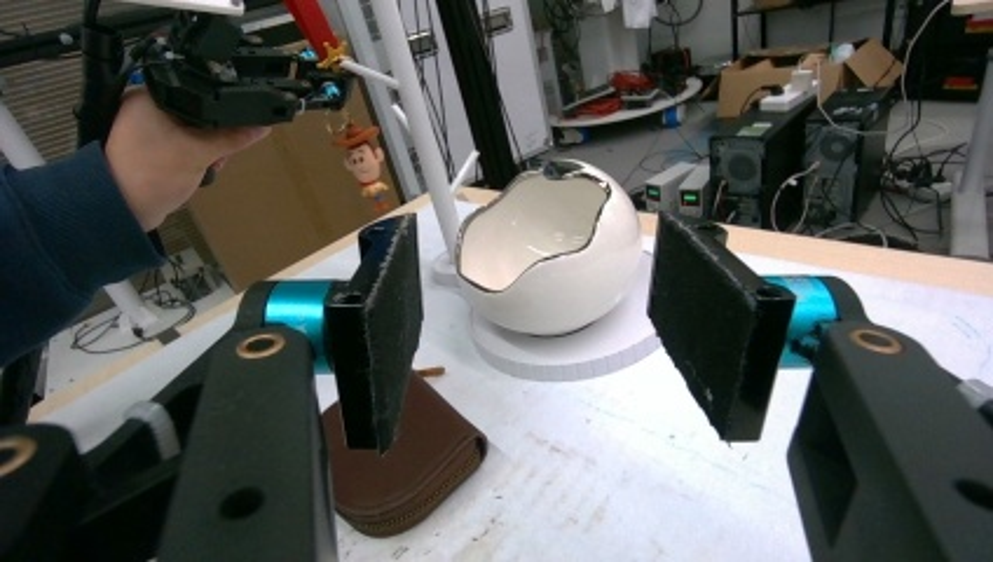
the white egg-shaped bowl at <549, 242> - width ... 128 millimeters
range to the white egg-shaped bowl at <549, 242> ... 412 millimeters
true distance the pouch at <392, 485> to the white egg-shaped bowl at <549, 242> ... 222 millimeters
